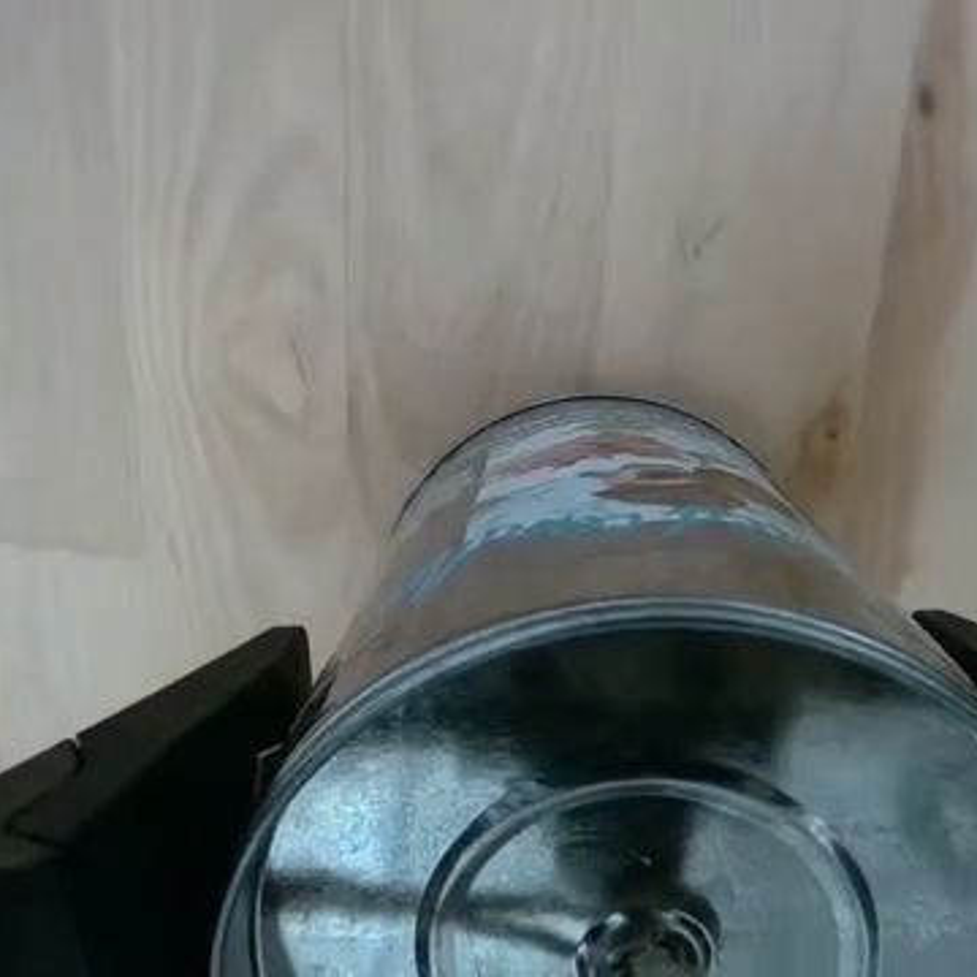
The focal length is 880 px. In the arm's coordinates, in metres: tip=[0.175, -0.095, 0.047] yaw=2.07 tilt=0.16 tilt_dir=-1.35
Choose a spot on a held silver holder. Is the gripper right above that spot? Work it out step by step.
Held silver holder: at (660, 818)
Spot straight below the gripper: (598, 651)
Offset right in the image ≈ 0.007 m
Offset up in the image ≈ 0.007 m (measured in the arm's xy plane; from this camera angle, the point appears below the landing spot)
Image right, in the arm's axes = (cos(yaw), sin(yaw)) = (cos(2.07), sin(2.07)) = (-0.479, 0.878)
Image up, in the arm's axes = (-sin(yaw), cos(yaw)) = (-0.878, -0.479)
Move = offset right × image right + offset up × image up = 0.007 × (-0.479, 0.878) + 0.007 × (-0.878, -0.479) = (-0.009, 0.003) m
Goal = tip + move = (0.175, -0.095) + (-0.009, 0.003) = (0.166, -0.092) m
Length of the move = √((-0.009)² + 0.003²) = 0.009 m
Lined up (within 0.02 m)? 0.009 < 0.02, so yes
